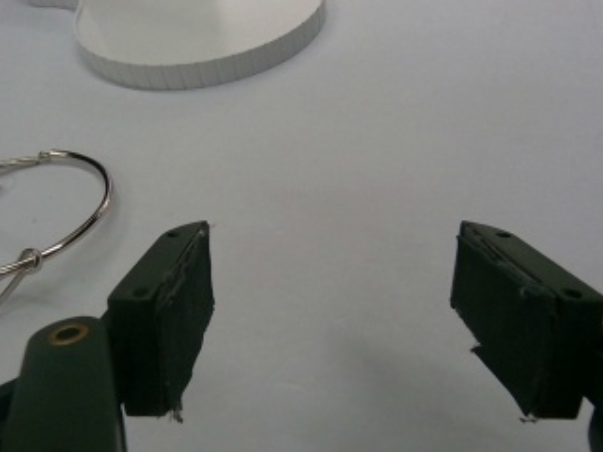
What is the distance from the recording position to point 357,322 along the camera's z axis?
145mm

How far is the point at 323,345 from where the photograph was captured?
14.0cm

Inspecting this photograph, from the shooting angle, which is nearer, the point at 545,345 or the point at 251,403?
the point at 545,345

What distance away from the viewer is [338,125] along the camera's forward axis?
208 millimetres

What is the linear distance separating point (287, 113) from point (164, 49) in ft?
0.288

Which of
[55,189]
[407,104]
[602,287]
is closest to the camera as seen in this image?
[602,287]

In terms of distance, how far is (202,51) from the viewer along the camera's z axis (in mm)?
233

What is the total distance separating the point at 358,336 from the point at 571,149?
13.7 cm

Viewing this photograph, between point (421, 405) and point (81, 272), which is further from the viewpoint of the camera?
point (81, 272)

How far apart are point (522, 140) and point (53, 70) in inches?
10.85

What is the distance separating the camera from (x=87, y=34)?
10.14 inches

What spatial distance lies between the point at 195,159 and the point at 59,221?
0.218 ft

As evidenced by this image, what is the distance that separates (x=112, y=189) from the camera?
183 mm

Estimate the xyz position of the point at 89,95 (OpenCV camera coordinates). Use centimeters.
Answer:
(-12.4, -7.7, 23.8)

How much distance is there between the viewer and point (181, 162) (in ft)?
0.650

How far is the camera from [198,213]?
0.586ft

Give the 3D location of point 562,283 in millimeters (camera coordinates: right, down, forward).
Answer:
(44, 10, 70)
